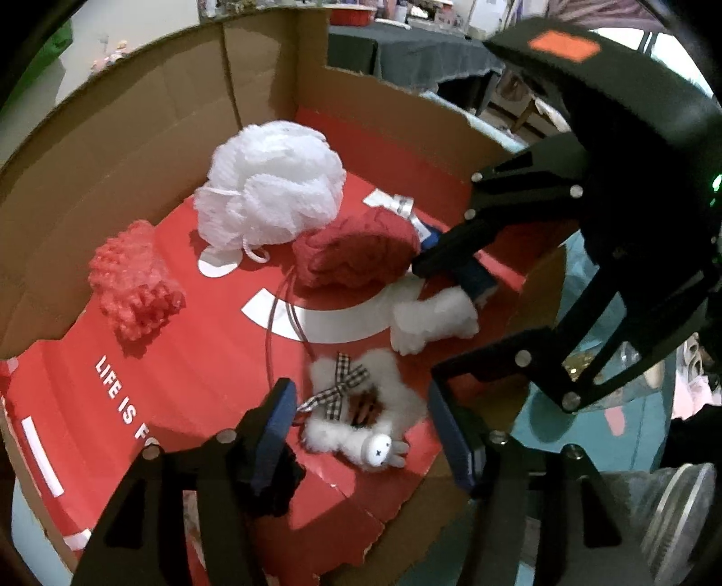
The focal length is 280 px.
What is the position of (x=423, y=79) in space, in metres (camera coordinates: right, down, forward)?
(0.191, -0.717, 0.607)

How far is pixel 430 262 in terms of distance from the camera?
0.15 m

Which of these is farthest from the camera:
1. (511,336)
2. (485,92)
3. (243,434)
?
(485,92)

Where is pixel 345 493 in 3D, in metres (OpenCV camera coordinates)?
(-0.008, 0.090, 0.116)

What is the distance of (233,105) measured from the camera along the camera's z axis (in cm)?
15.2

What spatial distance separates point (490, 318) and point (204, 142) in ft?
0.80

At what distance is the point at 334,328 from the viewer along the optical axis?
15.2 centimetres

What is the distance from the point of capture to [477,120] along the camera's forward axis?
27.7cm

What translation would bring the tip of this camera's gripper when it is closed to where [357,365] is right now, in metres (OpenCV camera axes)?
(-0.002, -0.009, 0.003)

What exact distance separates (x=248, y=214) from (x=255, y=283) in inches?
1.68

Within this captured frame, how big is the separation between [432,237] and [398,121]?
9.5cm

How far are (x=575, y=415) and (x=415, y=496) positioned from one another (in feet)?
0.44

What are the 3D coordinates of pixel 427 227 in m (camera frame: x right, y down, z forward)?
(0.042, -0.055, 0.169)

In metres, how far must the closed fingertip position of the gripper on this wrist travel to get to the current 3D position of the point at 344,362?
0.01

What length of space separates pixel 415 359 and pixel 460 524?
0.10 m

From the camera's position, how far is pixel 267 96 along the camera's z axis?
168 mm

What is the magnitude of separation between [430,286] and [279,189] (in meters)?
0.11

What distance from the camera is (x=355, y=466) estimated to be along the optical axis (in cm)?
12.3

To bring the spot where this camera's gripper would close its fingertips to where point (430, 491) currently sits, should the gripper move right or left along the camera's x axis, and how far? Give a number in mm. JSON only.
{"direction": "right", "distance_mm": 32}

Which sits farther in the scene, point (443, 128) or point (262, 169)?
point (443, 128)

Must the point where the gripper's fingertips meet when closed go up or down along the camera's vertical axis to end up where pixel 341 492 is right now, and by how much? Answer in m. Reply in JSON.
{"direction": "down", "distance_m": 0.054}

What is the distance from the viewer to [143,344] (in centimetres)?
13.4

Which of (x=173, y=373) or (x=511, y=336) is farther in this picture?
(x=173, y=373)

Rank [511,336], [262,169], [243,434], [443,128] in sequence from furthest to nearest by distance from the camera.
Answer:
[443,128]
[262,169]
[511,336]
[243,434]

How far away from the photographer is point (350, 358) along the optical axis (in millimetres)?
146

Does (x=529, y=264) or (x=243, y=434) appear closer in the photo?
(x=243, y=434)

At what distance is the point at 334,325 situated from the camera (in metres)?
0.15
